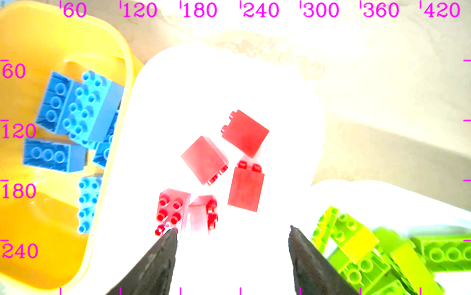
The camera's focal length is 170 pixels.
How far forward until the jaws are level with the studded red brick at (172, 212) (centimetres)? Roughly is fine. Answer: 7 centimetres
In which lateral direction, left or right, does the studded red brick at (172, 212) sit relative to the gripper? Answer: left
